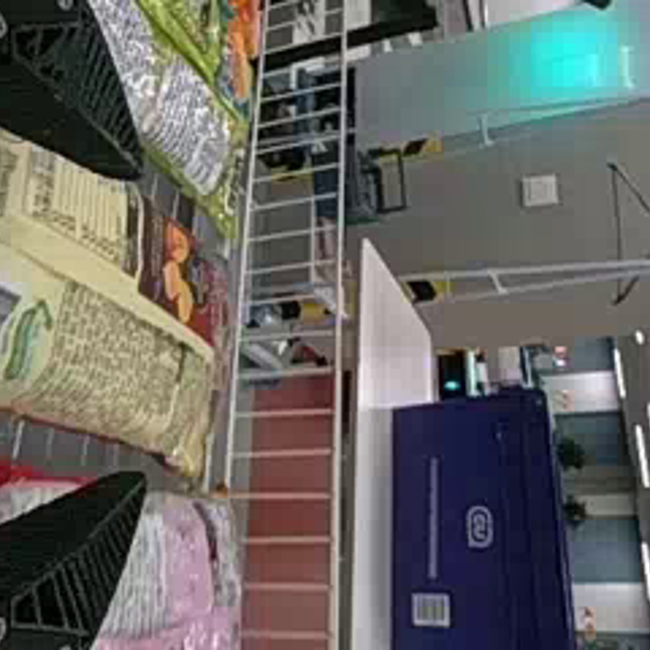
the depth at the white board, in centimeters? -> It's about 136.9 cm away.
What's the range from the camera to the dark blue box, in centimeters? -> It's about 107.7 cm away.
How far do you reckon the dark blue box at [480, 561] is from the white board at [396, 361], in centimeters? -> Looks like 47.8 cm.
